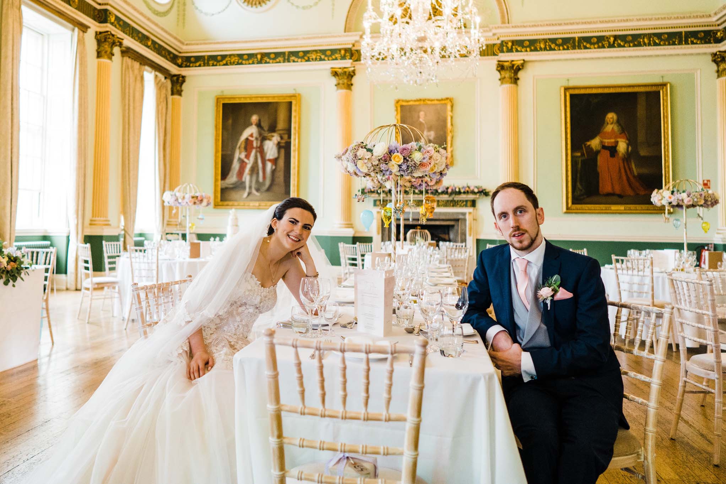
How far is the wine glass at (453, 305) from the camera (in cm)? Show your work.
Edges: (455, 286), (455, 325)
Actual size: about 18.7 cm
Apparent size = 325 - 286 = 39 px
Focal length: about 430 px
Depth = focal length * actual size / apparent size = 430 * 18.7 / 39 = 206.2 cm
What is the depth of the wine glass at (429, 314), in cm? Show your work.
Edges: (434, 290), (429, 350)
Actual size: about 25.5 cm
Apparent size = sqrt((434 - 429)^2 + (350 - 290)^2) = 60 px
Depth = focal length * actual size / apparent size = 430 * 25.5 / 60 = 182.8 cm
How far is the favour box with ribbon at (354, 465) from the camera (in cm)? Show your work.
Edges: (325, 464), (377, 468)
Actual size: about 16.1 cm
Apparent size = sqrt((377 - 325)^2 + (468 - 464)^2) = 52 px
Depth = focal length * actual size / apparent size = 430 * 16.1 / 52 = 133.1 cm
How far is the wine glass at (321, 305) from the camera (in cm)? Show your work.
Edges: (322, 277), (322, 334)
Actual size: about 25.4 cm
Apparent size = 334 - 277 = 57 px
Depth = focal length * actual size / apparent size = 430 * 25.4 / 57 = 191.6 cm
